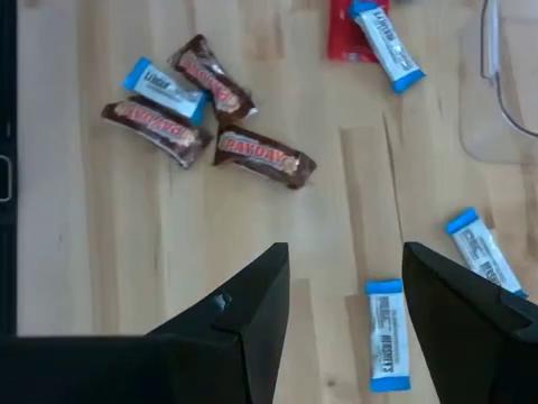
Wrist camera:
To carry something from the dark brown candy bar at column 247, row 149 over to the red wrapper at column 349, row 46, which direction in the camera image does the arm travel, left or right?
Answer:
right
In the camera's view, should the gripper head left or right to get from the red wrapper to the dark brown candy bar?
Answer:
left
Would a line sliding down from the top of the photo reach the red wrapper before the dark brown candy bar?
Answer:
yes
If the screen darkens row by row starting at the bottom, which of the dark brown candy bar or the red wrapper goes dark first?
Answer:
the dark brown candy bar
